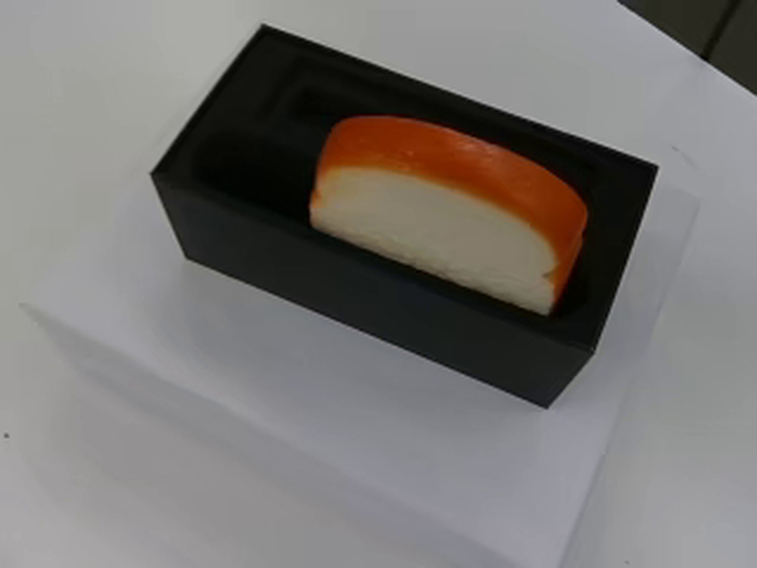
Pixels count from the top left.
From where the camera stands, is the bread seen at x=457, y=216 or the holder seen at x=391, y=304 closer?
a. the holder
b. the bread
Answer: b
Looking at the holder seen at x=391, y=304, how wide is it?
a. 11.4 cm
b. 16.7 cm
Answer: a
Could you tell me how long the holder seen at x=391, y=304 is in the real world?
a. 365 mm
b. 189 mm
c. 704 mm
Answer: b
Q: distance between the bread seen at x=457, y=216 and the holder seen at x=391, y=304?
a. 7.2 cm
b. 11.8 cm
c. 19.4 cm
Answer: a
